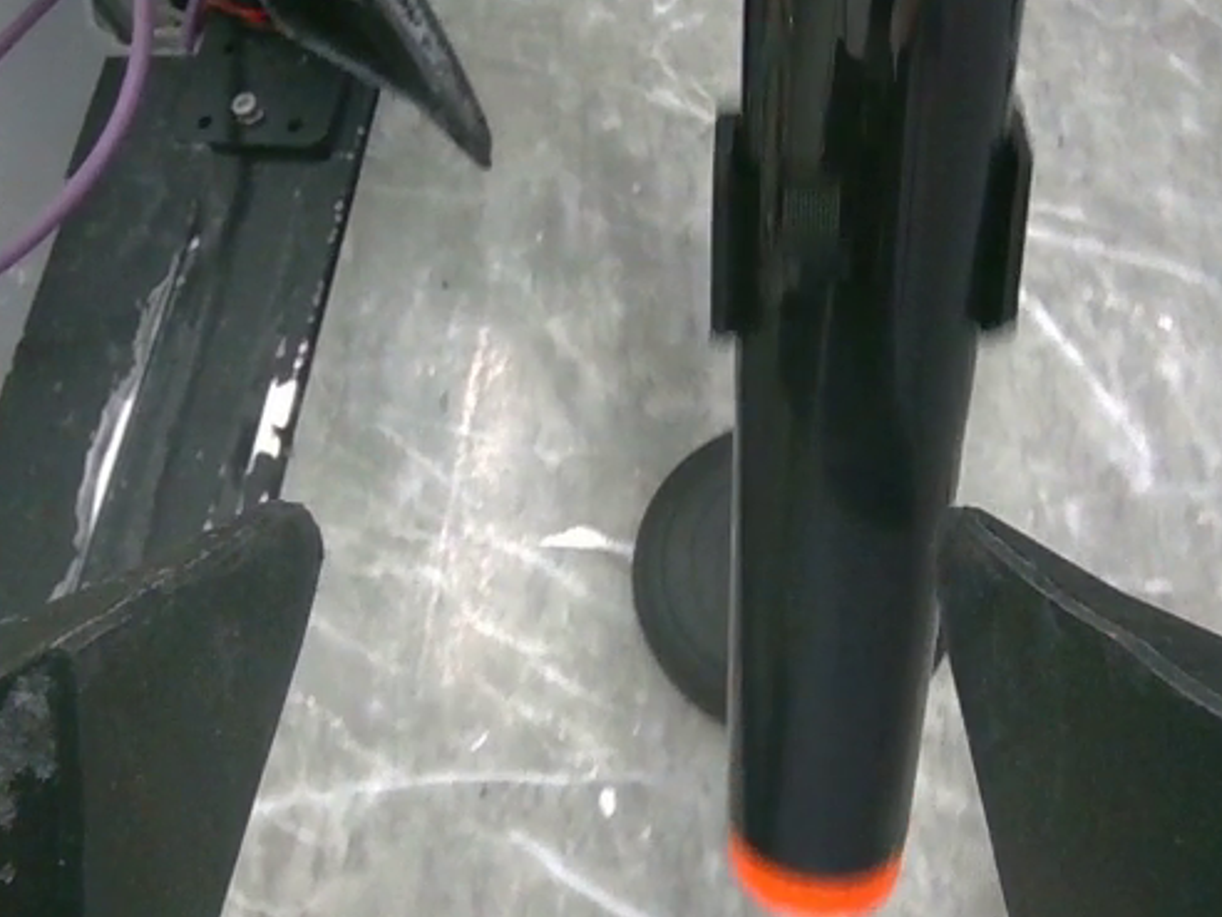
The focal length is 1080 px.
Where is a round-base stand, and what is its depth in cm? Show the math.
Position in the image: (686, 530)
Edges: (683, 460), (683, 694)
Size in pixels = 694 - 460 = 234 px
Physical size ~ 8.0 cm
Depth = focal length * physical size / size in pixels = 1080 * 8.0 / 234 = 36.9 cm
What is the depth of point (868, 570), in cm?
15.9
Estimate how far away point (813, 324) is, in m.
0.144
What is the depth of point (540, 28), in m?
0.477
